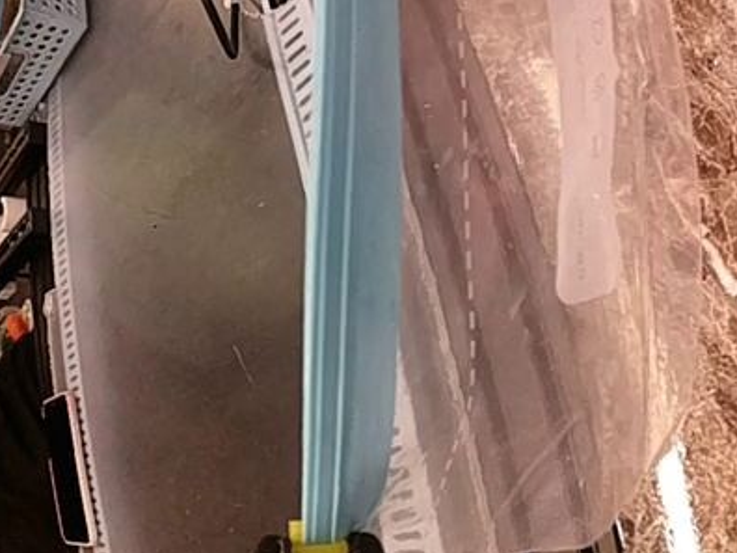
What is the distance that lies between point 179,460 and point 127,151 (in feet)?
0.861

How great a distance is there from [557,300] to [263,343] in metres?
0.191

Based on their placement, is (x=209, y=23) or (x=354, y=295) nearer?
(x=354, y=295)

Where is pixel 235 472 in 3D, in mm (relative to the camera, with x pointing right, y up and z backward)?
(-85, -128, -397)

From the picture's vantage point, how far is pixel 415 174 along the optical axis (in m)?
0.311

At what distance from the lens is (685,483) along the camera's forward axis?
22.3cm

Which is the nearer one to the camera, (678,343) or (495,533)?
(678,343)

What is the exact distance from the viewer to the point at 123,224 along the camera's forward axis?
509mm

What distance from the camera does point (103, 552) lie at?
526mm

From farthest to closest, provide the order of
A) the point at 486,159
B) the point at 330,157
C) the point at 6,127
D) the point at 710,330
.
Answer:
the point at 6,127 → the point at 486,159 → the point at 710,330 → the point at 330,157

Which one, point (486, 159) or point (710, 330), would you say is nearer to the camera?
point (710, 330)

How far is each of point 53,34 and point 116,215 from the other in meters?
0.234

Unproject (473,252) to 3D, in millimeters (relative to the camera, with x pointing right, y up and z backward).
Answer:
(48, 11, -290)

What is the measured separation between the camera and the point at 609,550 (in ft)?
0.789

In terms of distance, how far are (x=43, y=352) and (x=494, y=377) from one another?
53.7cm

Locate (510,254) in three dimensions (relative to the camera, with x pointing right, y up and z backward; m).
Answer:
(0.063, 0.010, -0.278)

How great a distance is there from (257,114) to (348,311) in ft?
1.130

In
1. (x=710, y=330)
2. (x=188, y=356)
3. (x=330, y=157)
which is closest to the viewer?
(x=330, y=157)

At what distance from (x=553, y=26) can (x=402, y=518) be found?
247 mm

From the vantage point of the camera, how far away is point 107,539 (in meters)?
0.522

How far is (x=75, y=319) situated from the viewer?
1.874 ft

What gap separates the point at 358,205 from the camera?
0.076m

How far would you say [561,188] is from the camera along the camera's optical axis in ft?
0.861
